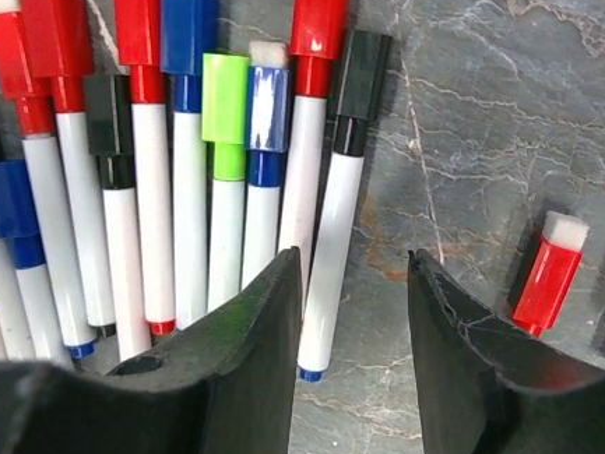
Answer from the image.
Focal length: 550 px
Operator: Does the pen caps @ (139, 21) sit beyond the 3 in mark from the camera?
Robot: Yes.
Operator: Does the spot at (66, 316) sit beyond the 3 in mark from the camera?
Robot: Yes.
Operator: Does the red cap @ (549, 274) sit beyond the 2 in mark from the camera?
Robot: Yes.
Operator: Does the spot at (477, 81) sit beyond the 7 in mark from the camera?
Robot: No.
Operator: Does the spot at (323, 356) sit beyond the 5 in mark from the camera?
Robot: Yes.
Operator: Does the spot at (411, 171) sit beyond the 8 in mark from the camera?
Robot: No.
